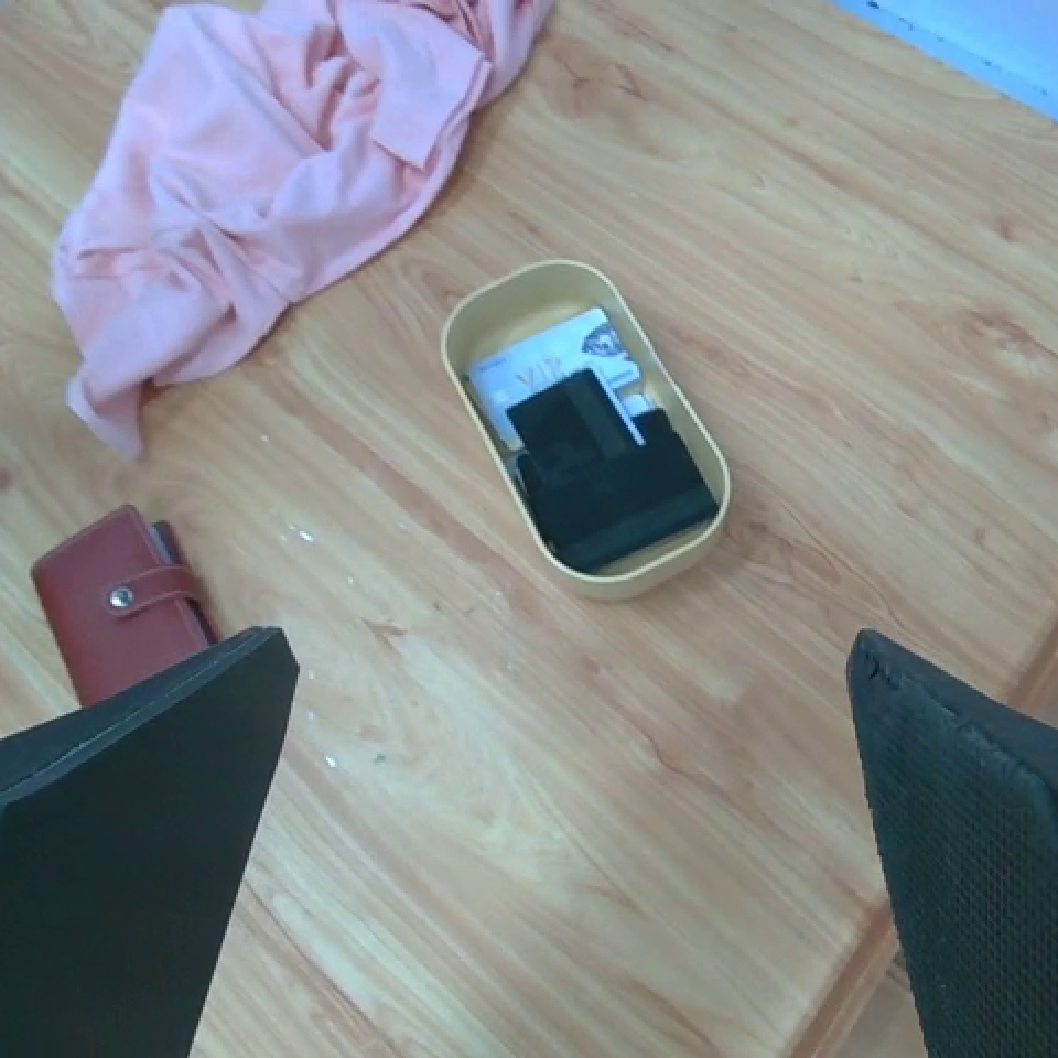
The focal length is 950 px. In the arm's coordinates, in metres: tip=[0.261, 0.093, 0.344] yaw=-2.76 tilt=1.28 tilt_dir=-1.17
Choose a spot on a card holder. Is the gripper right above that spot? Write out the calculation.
Card holder: at (115, 583)
Where the gripper would land: (632, 840)
Error right in the image ≈ -0.269 m
Error up in the image ≈ 0.127 m
Image right, in the arm's axes = (cos(yaw), sin(yaw)) = (cos(-2.76), sin(-2.76)) = (-0.928, -0.372)
Image up, in the arm's axes = (-sin(yaw), cos(yaw)) = (0.372, -0.928)
Move = error right * image right + error up * image up = -0.269 * (-0.928, -0.372) + 0.127 * (0.372, -0.928) = (0.297, -0.018) m
Target = tip + move = (0.261, 0.093) + (0.297, -0.018) = (0.558, 0.075) m
Length of the move = sqrt(0.297^2 + (-0.018)^2) = 0.298 m
Lined up (within 0.02 m)? 0.298 >= 0.02, so no
